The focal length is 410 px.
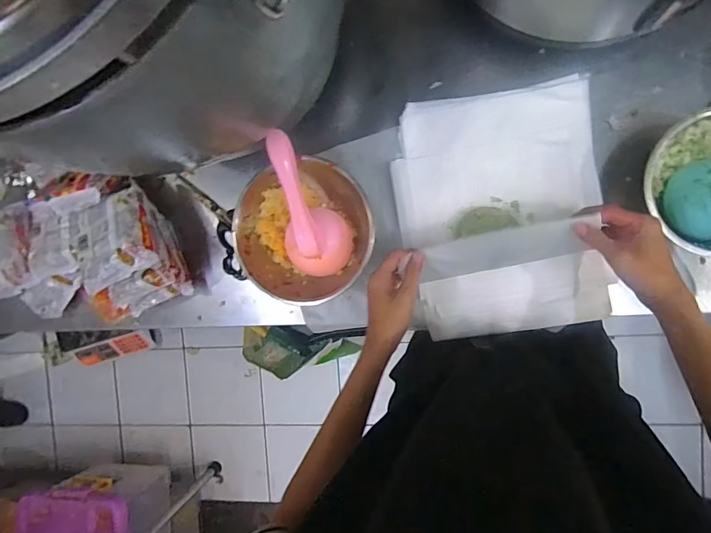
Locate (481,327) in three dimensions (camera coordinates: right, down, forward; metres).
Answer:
(0.184, 0.089, 0.589)

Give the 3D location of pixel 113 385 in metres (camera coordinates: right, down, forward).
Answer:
(-0.956, 0.475, 1.732)

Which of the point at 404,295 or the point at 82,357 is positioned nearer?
the point at 404,295

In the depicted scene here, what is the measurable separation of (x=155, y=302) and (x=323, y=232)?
1.014 ft

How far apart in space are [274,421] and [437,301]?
1253 mm

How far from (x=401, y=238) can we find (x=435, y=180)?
3.77 inches

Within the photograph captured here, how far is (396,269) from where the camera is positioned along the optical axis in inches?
20.35

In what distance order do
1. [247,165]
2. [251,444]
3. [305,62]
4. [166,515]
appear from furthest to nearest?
[251,444]
[166,515]
[247,165]
[305,62]

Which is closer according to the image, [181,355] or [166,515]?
[166,515]

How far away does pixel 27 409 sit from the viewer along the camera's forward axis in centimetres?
182.3

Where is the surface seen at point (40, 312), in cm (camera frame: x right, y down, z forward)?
(-48.6, 7.1, 68.5)

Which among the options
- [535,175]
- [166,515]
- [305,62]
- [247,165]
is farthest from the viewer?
[166,515]

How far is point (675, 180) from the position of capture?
47.8 cm

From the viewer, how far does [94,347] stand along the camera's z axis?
5.366 feet

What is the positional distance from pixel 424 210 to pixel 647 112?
0.325m

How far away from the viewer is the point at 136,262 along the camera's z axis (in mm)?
582

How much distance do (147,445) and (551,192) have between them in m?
1.866

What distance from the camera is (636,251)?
1.411ft

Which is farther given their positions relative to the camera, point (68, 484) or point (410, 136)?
point (68, 484)

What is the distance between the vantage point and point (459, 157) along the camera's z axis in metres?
0.573

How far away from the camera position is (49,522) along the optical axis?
1.364 m

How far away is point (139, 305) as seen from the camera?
66.2 cm

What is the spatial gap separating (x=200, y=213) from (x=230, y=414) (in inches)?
48.64
